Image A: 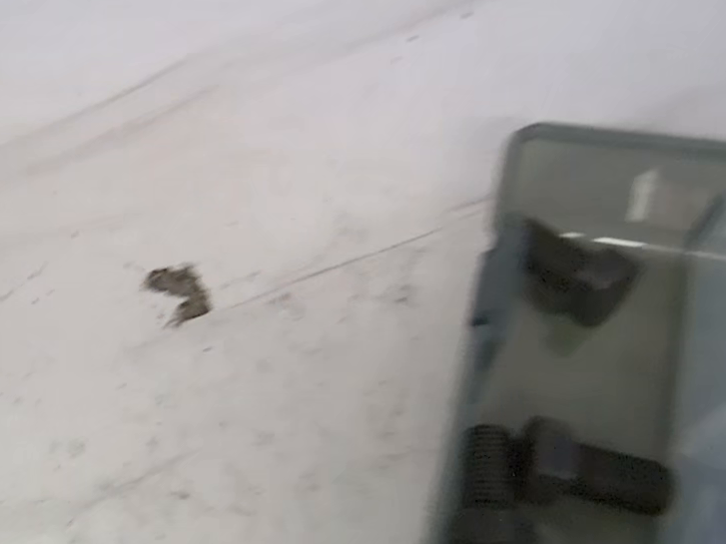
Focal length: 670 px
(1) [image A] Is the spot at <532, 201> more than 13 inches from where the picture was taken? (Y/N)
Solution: N
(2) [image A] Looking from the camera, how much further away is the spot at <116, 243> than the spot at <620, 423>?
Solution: Approximately 1.6 inches
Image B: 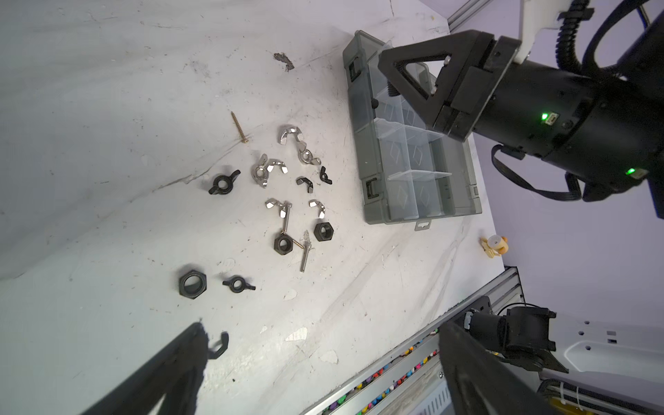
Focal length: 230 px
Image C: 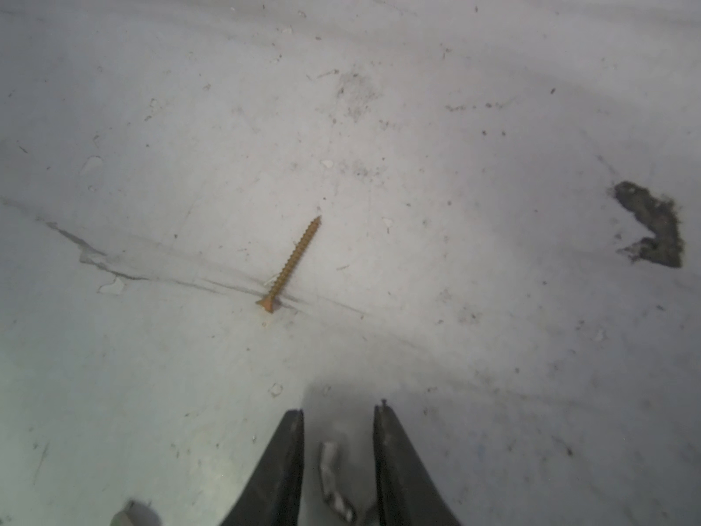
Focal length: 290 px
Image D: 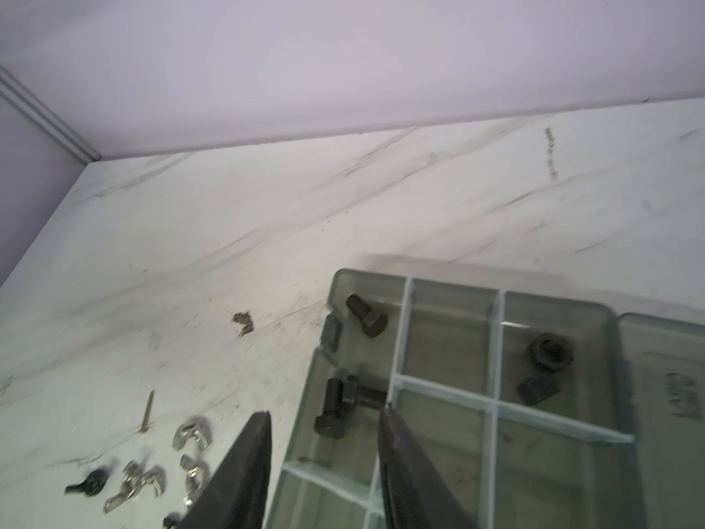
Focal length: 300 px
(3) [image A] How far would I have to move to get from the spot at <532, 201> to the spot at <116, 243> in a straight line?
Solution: Approximately 6.4 inches
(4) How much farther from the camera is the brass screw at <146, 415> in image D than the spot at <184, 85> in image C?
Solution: 6.5 inches
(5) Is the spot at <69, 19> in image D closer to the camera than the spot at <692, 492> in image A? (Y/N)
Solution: N
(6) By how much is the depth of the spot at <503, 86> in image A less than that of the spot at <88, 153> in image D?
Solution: 11.3 inches
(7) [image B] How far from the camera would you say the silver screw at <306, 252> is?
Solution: Approximately 12.2 inches
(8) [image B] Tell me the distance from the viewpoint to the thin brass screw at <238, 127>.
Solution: Approximately 11.4 inches
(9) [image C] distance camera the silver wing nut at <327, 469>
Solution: Approximately 3.9 inches
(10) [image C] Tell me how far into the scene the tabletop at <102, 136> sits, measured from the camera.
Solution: Approximately 5.0 inches
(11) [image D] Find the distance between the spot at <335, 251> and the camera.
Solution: Approximately 13.4 inches
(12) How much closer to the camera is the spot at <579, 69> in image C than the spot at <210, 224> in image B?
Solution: 5.1 inches
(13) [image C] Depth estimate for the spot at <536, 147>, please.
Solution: Approximately 4.7 inches
